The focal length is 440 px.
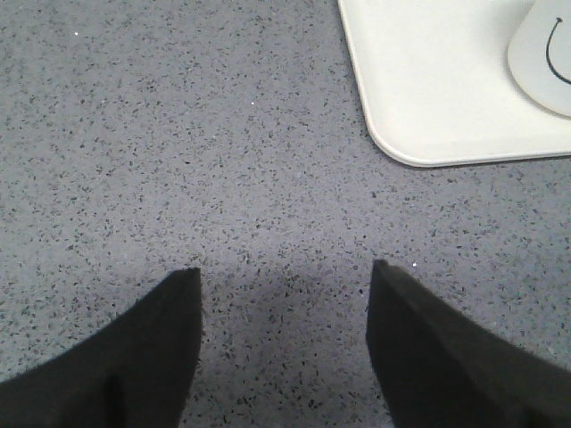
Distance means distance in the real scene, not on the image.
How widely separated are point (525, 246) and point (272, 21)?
22.2cm

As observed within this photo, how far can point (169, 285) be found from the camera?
0.105 meters

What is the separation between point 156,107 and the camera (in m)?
0.278

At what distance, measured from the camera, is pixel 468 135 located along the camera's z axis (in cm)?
28.3

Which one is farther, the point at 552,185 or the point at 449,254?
the point at 552,185

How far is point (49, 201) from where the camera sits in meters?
0.247

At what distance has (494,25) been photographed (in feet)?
1.070

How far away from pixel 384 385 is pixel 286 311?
0.416 feet

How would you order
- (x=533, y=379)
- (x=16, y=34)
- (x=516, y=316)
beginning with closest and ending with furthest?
(x=533, y=379), (x=516, y=316), (x=16, y=34)

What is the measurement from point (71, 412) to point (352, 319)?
185mm

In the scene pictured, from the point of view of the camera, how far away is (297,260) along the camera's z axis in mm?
242

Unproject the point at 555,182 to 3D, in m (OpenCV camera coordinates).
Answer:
(0.166, -0.007, 0.273)

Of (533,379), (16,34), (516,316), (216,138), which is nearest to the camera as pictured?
(533,379)

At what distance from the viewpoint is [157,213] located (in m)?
0.248

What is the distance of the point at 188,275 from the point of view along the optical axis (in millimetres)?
112

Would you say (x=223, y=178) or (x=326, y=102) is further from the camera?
(x=326, y=102)

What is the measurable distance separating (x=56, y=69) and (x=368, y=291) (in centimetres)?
24.0

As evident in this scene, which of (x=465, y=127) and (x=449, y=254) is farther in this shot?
(x=465, y=127)

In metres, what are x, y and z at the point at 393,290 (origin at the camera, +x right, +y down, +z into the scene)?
(0.025, 0.022, 0.100)

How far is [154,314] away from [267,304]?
0.145 meters

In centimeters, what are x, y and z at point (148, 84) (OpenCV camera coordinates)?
(-8.9, -7.1, 28.6)

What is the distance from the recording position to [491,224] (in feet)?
0.847

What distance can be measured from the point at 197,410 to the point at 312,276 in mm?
86
